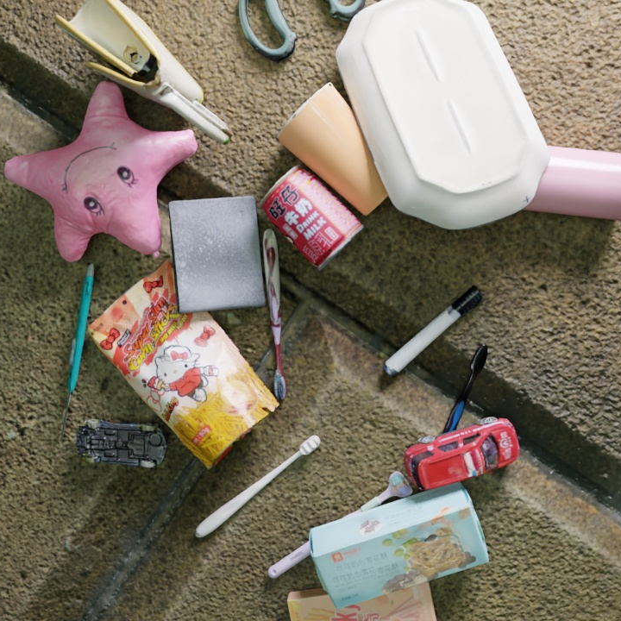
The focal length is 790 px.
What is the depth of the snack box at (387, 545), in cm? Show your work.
Edges: (316, 570), (478, 519)
Real size ≈ 17.9 cm
Size in pixels = √((478 - 316)² + (570 - 519)²) = 170 px
Distance from the camera = focal length × real size / size in pixels = 790 × 17.9 / 170 = 83.2 cm
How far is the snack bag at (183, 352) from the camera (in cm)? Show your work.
Edges: (123, 294), (239, 439)
Real size ≈ 20.1 cm
Size in pixels = √((239 - 123)² + (439 - 294)²) = 186 px
Distance from the camera = focal length × real size / size in pixels = 790 × 20.1 / 186 = 85.4 cm
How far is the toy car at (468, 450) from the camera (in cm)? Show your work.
Edges: (404, 470), (516, 435)
Real size ≈ 12.2 cm
Size in pixels = √((516 - 404)² + (470 - 435)²) = 117 px
Distance from the camera = focal length × real size / size in pixels = 790 × 12.2 / 117 = 82.4 cm
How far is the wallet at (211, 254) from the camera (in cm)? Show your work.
Edges: (213, 198), (221, 310)
Real size ≈ 11.9 cm
Size in pixels = √((221 - 213)² + (310 - 198)²) = 112 px
Distance from the camera = focal length × real size / size in pixels = 790 × 11.9 / 112 = 83.9 cm
